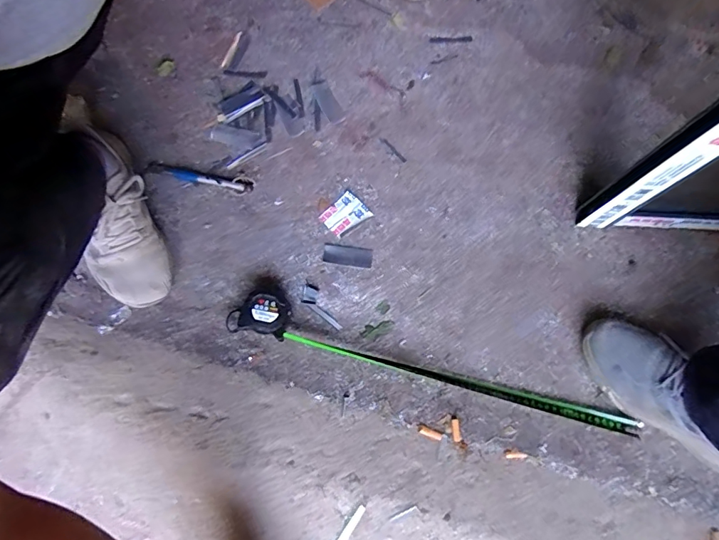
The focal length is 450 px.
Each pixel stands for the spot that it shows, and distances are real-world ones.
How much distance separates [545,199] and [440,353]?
306 mm

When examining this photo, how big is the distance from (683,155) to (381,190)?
397 mm

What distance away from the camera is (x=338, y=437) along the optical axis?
629mm

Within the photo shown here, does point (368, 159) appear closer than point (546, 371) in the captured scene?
No

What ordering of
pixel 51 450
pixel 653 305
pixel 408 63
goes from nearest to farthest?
1. pixel 51 450
2. pixel 653 305
3. pixel 408 63

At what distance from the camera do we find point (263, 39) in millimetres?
804

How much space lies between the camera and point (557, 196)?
73.8cm

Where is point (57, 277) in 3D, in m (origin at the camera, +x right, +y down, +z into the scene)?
(-0.256, 0.006, 0.378)

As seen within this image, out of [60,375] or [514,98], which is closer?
[60,375]

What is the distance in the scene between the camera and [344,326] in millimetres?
691

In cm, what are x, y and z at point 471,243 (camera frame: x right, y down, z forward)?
(17.7, -4.2, 72.2)

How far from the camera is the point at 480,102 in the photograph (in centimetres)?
77.8

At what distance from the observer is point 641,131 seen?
0.78m

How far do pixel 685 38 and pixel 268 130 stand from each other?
77.1 cm

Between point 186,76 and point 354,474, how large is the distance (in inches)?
27.53

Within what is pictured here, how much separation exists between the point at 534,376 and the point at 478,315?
116 millimetres

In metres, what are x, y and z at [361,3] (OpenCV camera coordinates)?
(0.003, -0.487, 0.814)

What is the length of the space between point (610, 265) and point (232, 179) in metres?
0.62

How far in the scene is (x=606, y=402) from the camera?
2.171ft

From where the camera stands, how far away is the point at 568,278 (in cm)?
71.7

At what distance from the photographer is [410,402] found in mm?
655

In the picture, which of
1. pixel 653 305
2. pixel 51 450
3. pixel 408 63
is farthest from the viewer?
pixel 408 63
